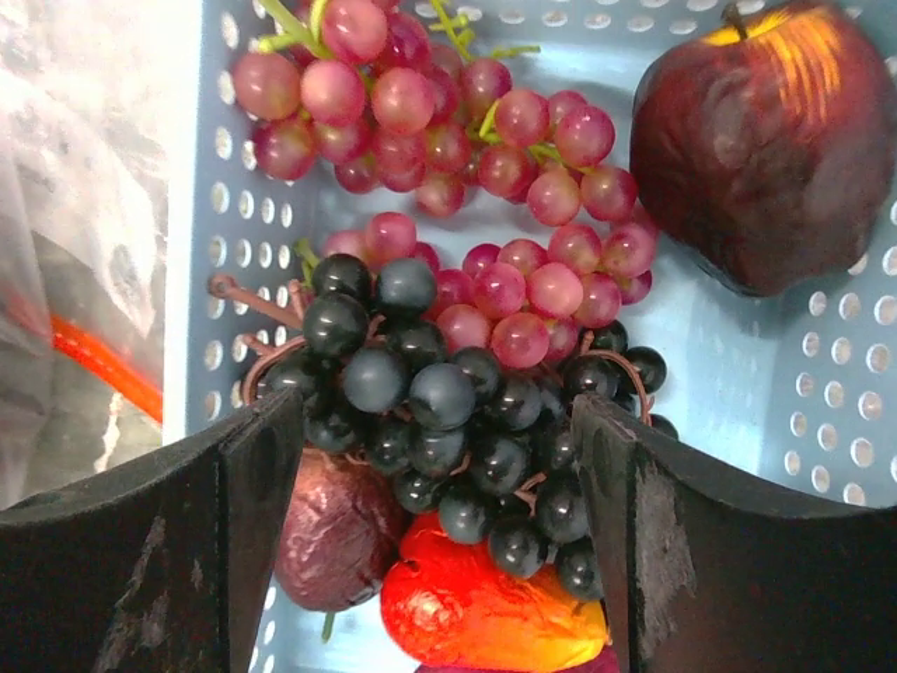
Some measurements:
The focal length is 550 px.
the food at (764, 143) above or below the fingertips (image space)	above
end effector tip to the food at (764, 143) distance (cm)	10.7
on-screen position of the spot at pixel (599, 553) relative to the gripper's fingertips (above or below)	below
